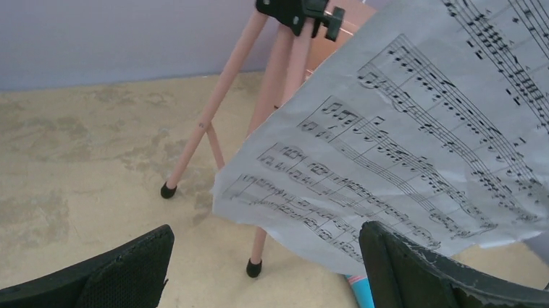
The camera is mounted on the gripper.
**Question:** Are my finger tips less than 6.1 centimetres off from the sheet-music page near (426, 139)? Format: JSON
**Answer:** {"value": false}

